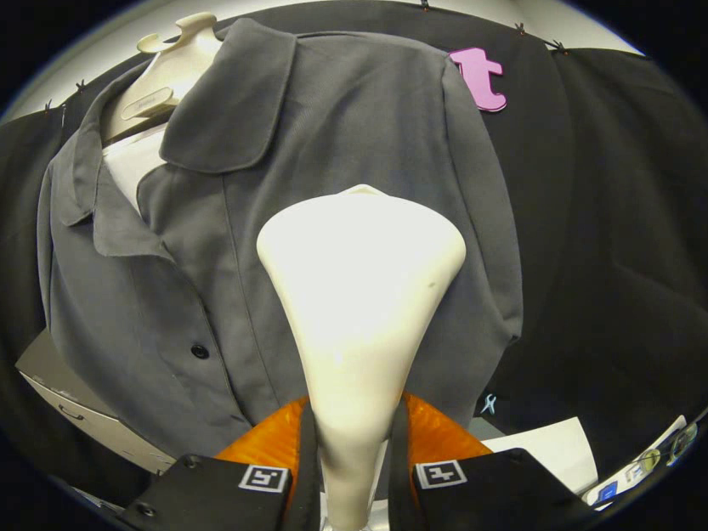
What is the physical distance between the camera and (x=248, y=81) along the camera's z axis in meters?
0.11

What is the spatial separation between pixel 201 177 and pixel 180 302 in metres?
0.10

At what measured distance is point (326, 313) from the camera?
0.11 metres

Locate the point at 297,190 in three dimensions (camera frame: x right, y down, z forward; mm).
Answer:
(-32, -49, 148)

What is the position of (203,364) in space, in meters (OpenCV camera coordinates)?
(-0.116, 0.085, 0.174)

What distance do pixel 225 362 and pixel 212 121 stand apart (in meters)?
0.19

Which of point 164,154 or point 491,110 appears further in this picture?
point 491,110

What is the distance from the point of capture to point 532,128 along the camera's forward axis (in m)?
0.76

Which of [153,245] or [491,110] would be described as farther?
[491,110]

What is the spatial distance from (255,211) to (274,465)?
143 millimetres

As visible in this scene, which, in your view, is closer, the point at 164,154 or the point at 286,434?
the point at 286,434

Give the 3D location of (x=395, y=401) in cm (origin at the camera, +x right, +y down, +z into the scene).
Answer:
(1.9, 7.0, 10.8)

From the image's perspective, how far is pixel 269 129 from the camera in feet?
0.44

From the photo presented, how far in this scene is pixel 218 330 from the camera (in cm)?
17.1

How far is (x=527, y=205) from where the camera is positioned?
2.926ft

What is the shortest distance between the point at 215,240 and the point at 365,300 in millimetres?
104

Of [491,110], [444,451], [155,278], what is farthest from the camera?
[491,110]

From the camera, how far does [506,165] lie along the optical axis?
2.759ft

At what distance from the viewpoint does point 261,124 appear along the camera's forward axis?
0.13 metres

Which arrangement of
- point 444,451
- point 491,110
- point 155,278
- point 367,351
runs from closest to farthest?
1. point 444,451
2. point 367,351
3. point 155,278
4. point 491,110

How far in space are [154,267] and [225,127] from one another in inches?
4.58

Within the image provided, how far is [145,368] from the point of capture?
184 millimetres

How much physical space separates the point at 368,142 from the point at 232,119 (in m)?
0.08
